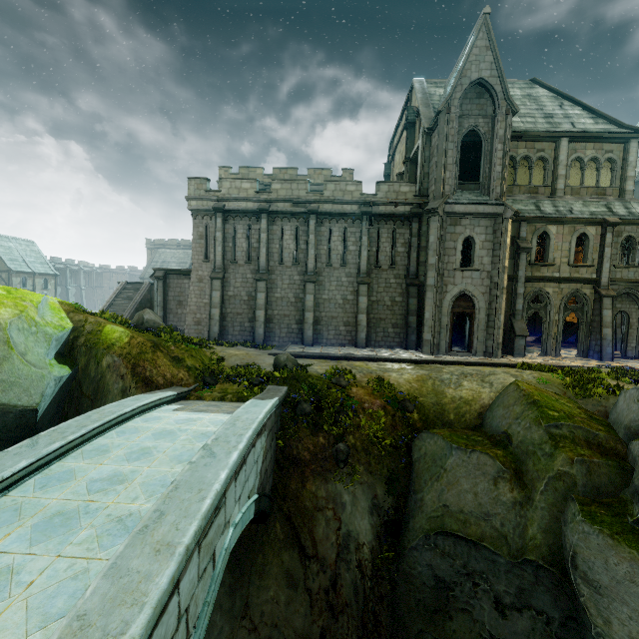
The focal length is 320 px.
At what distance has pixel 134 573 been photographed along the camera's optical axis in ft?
10.5

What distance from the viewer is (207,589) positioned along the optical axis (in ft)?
15.3

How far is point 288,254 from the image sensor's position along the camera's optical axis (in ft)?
70.2

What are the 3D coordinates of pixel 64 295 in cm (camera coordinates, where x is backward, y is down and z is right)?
(-6662, -510, -5320)

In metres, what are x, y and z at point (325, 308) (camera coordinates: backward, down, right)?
(-21.34, -0.77, 0.43)

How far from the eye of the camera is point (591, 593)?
21.5ft

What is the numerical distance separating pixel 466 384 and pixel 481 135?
1486cm

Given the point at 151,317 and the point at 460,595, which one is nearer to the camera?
the point at 460,595

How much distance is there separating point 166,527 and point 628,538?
8.66 metres

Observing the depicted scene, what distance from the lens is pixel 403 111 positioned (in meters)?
28.0

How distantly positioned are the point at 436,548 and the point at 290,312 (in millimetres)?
15060

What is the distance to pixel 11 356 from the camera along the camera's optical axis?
8.53m

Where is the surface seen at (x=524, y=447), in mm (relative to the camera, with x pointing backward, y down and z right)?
(-9328, 3746, 5990)

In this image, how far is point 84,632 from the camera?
268 cm

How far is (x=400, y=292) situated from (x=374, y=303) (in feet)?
6.09

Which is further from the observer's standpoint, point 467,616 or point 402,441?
point 402,441

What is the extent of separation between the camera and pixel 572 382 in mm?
12578

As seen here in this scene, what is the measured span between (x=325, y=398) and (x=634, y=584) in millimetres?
8882

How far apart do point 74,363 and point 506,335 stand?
21830mm

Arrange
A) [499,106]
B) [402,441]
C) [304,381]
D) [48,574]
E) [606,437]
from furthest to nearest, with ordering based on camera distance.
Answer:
[499,106] → [304,381] → [402,441] → [606,437] → [48,574]

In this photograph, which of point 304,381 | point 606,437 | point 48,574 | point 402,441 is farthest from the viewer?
point 304,381

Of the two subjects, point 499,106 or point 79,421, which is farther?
point 499,106

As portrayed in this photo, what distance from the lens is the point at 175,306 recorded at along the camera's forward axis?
30203mm
